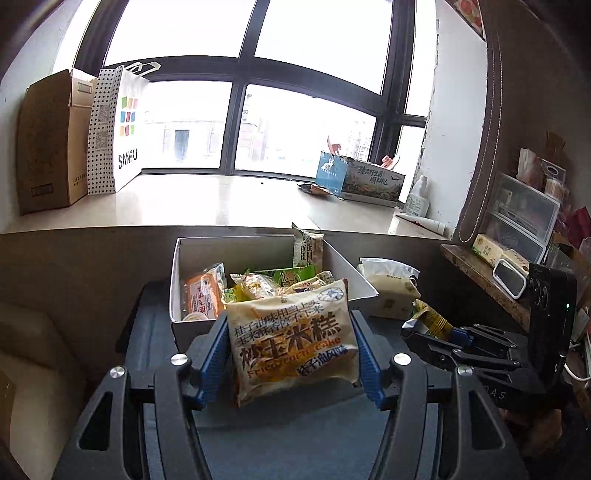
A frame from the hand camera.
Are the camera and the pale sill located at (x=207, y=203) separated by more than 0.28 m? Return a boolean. true
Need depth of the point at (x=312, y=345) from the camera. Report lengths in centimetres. 9.1 cm
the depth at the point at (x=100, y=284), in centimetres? 37.6 cm
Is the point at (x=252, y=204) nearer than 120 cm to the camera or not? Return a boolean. true
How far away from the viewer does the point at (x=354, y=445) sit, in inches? 8.3 in
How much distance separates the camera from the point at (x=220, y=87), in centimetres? 70.2 cm
